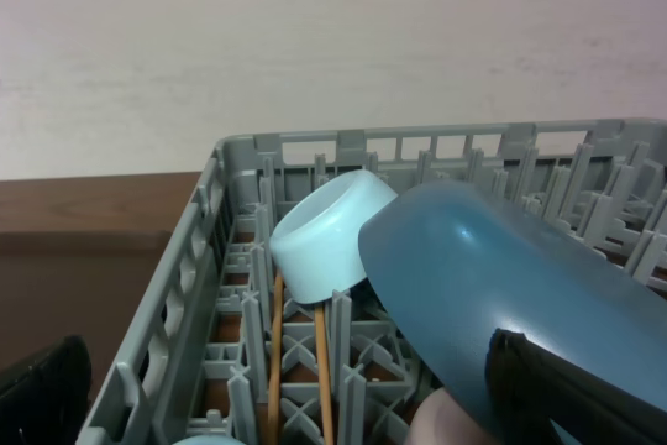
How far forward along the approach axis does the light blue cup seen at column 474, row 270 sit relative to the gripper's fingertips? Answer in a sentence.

I'd say 60 mm.

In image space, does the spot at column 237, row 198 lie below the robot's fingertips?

No.

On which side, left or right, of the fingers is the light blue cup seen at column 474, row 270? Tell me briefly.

The light blue cup seen at column 474, row 270? right.

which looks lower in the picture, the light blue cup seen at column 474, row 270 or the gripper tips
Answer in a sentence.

The gripper tips are lower in the picture.

